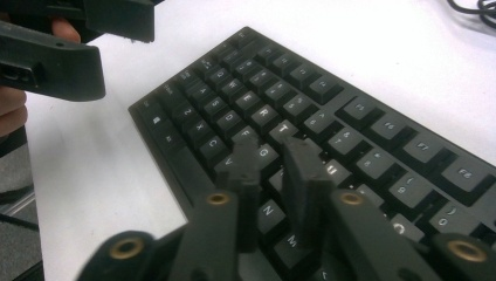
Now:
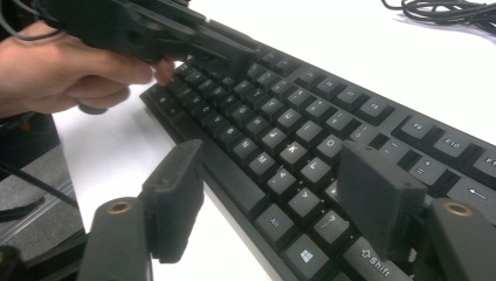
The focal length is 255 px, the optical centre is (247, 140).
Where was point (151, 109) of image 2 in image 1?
[141, 130]
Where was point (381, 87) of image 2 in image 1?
[454, 127]
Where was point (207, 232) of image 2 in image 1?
out of view
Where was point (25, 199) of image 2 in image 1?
[18, 182]
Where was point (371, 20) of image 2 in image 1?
[430, 25]
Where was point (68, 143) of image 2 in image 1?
[39, 162]
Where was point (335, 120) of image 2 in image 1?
[401, 188]
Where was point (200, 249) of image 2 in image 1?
out of view
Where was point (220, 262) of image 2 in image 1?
out of view
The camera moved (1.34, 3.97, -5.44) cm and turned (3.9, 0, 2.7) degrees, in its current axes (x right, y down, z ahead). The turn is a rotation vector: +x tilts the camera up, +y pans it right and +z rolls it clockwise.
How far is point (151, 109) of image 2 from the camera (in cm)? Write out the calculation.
In image 1: (141, 130)
Lens distortion: small
With the camera's turn undone = (141, 130) rotated by (-3.9, 0, -2.7) degrees = (141, 152)
Parallax in y = 152 − 109 = 43 px
Pixels from centre = 152 − 140 = 12 px
Depth = (focal length × move down − pixels from centre × move ahead) ÷ parallax = (255 × 3.97 − 12 × (-5.44)) ÷ 43 = (1012.35 − (-65.28)) ÷ 43 = 1077.63 ÷ 43 = 25.1 cm
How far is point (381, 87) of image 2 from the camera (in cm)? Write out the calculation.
In image 1: (454, 127)
Lens distortion: small
With the camera's turn undone = (454, 127) rotated by (-3.9, 0, -2.7) degrees = (453, 135)
Parallax in x = 453 − 381 = 72 px
Pixels from centre = 453 − 247 = 206 px
Depth = (focal length × move right − pixels from centre × move ahead) ÷ parallax = (255 × 1.34 − 206 × (-5.44)) ÷ 72 = (341.7 − (-1120.64)) ÷ 72 = 1462.34 ÷ 72 = 20.3 cm
